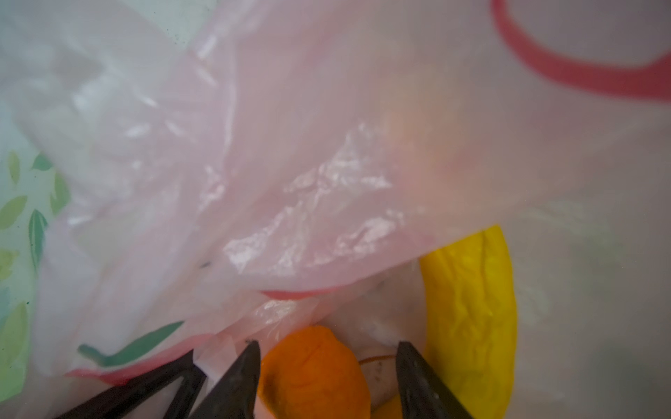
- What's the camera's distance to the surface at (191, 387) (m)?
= 0.126
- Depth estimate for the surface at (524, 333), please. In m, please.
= 0.117
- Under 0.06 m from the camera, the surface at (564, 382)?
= no
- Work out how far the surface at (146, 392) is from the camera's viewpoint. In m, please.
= 0.113
